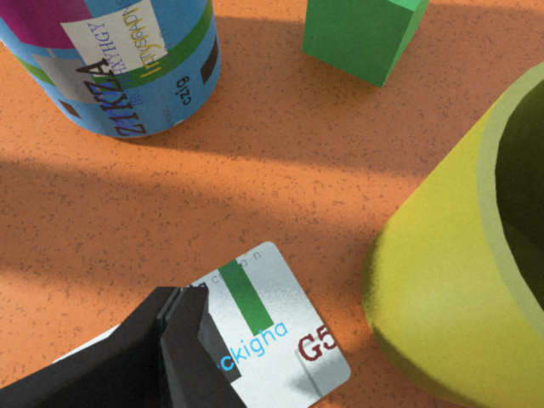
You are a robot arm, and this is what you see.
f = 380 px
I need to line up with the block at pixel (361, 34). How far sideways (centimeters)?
6.2 cm right.
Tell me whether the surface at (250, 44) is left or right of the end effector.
Right.
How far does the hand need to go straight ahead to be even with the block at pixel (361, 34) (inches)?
2.1 in.
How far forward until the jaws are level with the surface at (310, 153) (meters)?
0.054 m.
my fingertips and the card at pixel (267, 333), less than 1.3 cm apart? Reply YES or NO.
NO.
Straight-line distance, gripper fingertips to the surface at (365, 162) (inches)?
3.7 in.
